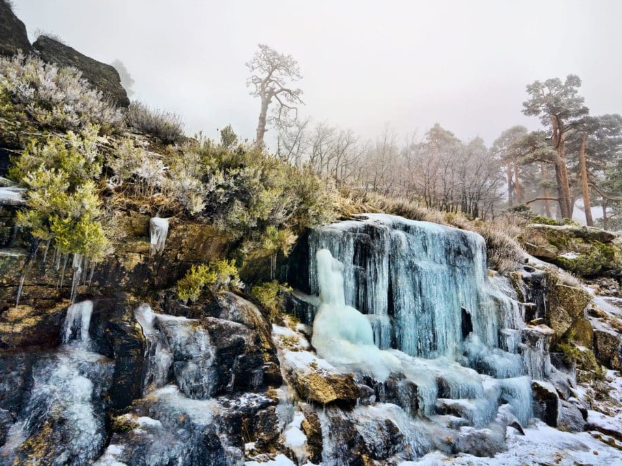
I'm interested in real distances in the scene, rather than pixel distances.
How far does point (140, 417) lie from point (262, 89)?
762 inches

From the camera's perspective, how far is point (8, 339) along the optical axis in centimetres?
362

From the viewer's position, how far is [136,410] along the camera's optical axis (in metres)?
3.80

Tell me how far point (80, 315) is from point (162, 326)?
3.33 feet

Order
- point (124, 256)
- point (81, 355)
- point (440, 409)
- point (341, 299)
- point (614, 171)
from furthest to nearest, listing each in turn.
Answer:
point (614, 171)
point (341, 299)
point (440, 409)
point (124, 256)
point (81, 355)

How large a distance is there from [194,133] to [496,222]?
45.4 ft

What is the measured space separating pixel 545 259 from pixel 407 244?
8419mm

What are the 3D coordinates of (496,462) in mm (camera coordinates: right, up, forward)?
(2945, -3634, 4757)

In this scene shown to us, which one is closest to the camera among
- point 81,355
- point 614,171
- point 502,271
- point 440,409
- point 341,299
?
point 81,355

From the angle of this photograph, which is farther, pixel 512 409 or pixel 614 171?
pixel 614 171

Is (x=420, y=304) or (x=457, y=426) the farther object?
(x=420, y=304)

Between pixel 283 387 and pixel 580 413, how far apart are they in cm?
688

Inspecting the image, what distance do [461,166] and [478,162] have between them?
191 inches

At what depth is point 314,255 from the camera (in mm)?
7418

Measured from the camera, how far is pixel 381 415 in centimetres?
493

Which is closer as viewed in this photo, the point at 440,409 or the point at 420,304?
the point at 440,409

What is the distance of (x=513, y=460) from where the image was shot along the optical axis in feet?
16.0

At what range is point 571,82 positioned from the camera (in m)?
21.5

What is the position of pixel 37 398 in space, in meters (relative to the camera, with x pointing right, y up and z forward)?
(-3.03, -1.83, 3.40)

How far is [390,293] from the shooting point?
7619mm

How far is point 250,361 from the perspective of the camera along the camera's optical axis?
15.3 ft

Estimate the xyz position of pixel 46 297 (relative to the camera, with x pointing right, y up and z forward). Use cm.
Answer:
(-346, -84, 402)

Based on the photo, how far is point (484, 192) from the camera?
17.6m
